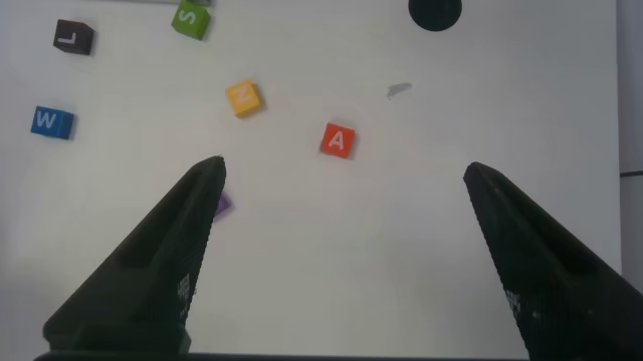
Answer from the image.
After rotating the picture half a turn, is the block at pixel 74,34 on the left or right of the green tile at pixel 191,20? right
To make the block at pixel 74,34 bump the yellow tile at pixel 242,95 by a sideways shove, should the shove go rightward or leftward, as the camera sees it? rightward
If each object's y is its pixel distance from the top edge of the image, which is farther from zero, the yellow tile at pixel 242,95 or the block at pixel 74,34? the yellow tile
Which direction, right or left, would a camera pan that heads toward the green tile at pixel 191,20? left
